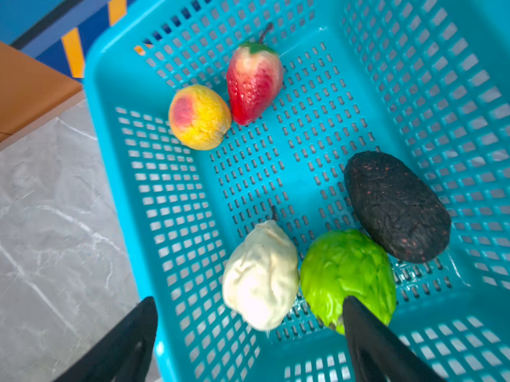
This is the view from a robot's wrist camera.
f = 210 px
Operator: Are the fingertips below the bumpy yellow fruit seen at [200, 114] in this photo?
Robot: yes
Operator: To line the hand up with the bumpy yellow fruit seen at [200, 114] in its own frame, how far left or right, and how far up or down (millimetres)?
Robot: left: 51 and up: 54
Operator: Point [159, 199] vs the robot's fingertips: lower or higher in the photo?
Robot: higher
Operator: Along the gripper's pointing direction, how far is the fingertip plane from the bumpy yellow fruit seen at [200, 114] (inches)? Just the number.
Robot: 6.1
